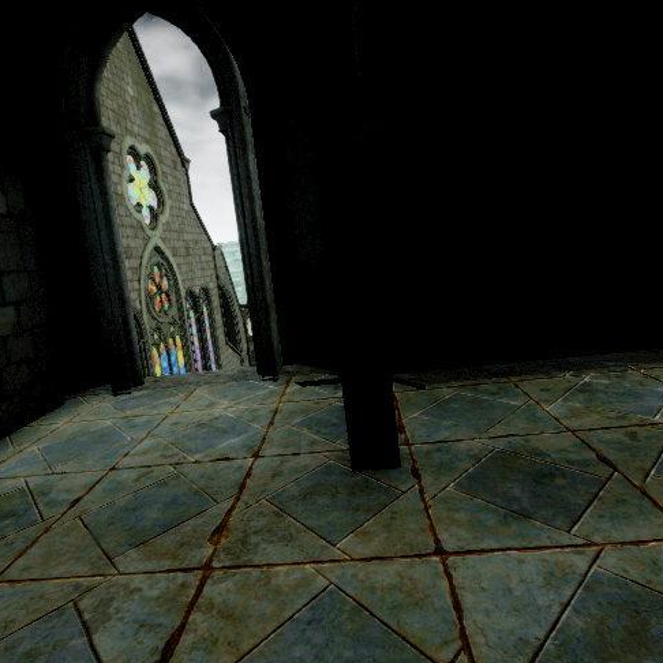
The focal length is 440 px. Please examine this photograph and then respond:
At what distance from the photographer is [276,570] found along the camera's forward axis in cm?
230

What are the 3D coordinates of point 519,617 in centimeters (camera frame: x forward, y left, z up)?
(191, -75, -115)

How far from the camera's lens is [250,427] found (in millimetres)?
4151

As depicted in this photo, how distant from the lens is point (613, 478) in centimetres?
277

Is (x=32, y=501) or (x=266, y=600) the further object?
(x=32, y=501)

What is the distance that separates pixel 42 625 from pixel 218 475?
1.34 metres

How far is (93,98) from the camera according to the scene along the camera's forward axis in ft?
16.6

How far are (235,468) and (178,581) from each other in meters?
1.12

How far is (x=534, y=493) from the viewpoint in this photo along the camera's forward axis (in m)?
2.71

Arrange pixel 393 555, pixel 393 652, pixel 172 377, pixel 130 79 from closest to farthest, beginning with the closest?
pixel 393 652 → pixel 393 555 → pixel 172 377 → pixel 130 79

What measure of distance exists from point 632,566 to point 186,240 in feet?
79.1

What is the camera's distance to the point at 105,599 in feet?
7.32

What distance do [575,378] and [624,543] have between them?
8.21 feet

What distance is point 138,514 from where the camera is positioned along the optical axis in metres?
2.93

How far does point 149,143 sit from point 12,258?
1769cm

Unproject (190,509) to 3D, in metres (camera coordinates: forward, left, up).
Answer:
(2.92, 0.93, -1.14)

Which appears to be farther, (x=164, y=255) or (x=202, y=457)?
(x=164, y=255)

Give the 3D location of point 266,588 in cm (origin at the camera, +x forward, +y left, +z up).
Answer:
(219, 32, -121)

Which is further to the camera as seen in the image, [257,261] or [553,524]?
[257,261]

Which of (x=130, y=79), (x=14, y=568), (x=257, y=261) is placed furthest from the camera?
(x=130, y=79)

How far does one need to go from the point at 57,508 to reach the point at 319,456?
73.8 inches

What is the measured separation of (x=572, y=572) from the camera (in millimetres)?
2104

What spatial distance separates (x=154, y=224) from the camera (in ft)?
65.1
